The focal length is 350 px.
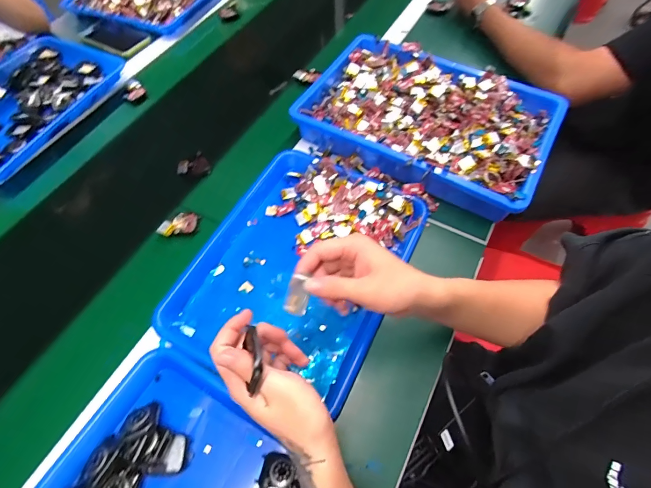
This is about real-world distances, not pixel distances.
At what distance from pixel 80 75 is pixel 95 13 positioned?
0.204 m

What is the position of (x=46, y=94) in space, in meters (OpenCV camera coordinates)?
(-0.487, -0.262, 0.612)

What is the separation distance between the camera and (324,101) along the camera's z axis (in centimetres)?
59.5

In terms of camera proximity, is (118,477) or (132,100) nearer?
(118,477)

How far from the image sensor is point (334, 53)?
43.36 inches

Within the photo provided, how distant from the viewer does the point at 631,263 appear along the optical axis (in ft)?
1.041

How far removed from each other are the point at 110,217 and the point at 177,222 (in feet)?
2.457

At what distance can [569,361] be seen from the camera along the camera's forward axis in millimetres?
321

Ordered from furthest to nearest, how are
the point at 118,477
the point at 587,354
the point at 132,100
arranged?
the point at 132,100 > the point at 118,477 > the point at 587,354

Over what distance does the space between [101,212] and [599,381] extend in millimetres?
1226

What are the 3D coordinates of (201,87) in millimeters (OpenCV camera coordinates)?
(-444, -561, 1258)

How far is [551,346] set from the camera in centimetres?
32.9

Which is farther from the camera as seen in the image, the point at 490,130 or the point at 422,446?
the point at 490,130

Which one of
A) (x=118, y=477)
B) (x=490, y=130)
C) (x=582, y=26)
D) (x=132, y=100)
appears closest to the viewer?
(x=118, y=477)

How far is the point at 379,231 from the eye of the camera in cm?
47.7

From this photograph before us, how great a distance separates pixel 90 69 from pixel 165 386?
0.631 m

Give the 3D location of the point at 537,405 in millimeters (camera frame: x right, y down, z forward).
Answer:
(199, 152, 329)

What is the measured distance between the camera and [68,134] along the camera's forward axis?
2.049 feet

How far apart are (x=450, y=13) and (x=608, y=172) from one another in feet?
1.555

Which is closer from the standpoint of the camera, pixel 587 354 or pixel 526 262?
pixel 587 354

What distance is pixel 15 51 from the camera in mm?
706

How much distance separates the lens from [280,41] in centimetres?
122.4

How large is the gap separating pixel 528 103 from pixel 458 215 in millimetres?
221
